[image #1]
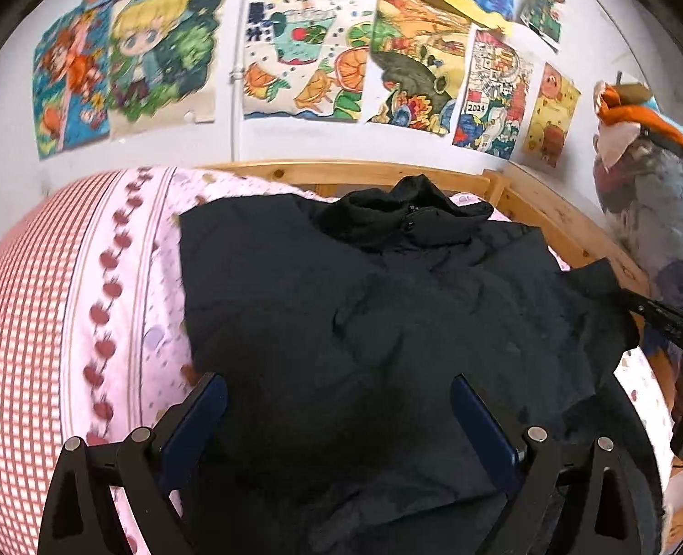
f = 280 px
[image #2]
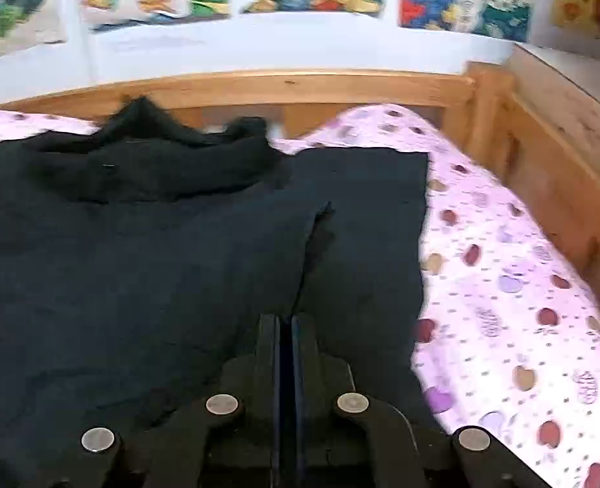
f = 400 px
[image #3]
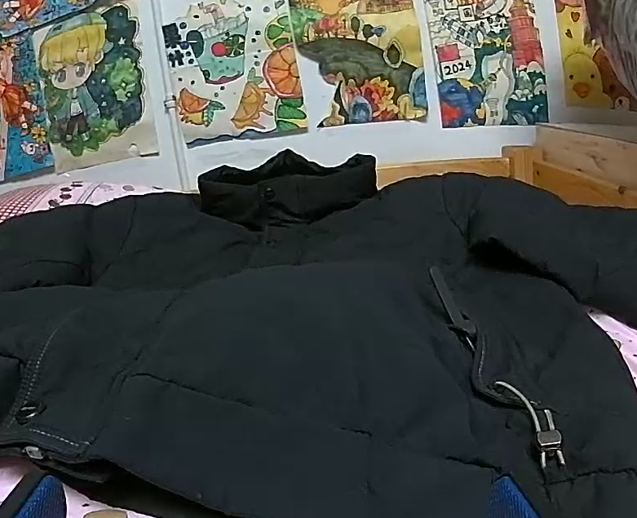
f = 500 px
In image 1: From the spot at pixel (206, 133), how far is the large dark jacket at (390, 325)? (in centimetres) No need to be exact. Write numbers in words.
fifty-seven centimetres

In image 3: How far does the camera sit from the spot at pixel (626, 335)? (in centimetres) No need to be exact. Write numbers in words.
thirty-one centimetres

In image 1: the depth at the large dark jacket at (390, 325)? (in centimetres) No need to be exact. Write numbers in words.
twenty-four centimetres

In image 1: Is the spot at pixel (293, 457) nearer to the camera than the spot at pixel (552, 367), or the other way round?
the spot at pixel (293, 457)

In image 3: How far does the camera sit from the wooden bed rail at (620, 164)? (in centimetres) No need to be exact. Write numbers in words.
sixty-nine centimetres

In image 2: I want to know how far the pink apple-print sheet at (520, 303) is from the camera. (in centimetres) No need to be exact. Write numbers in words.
twenty-seven centimetres

